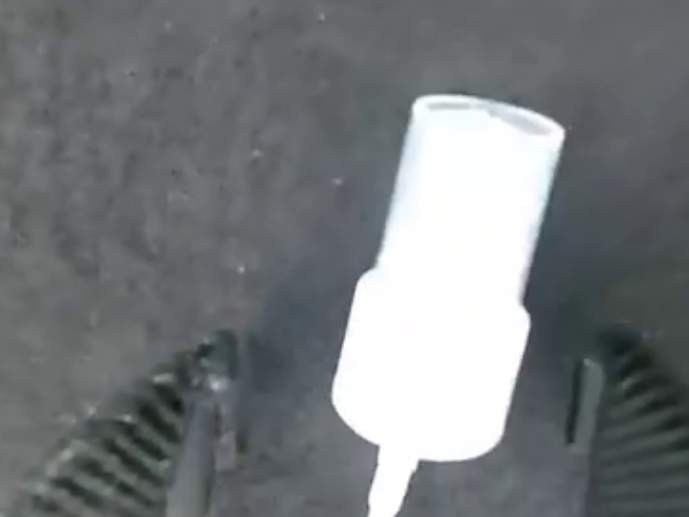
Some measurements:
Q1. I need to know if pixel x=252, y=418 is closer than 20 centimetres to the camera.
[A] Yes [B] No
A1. A

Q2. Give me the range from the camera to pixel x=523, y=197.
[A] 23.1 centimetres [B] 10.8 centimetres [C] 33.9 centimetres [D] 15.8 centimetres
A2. B

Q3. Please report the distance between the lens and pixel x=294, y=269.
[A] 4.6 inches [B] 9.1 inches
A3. A

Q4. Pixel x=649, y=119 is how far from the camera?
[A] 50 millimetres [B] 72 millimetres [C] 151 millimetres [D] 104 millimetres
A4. D

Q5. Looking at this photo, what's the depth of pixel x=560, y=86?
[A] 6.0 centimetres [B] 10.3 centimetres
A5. B

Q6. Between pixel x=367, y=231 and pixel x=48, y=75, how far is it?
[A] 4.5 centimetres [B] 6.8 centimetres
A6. A

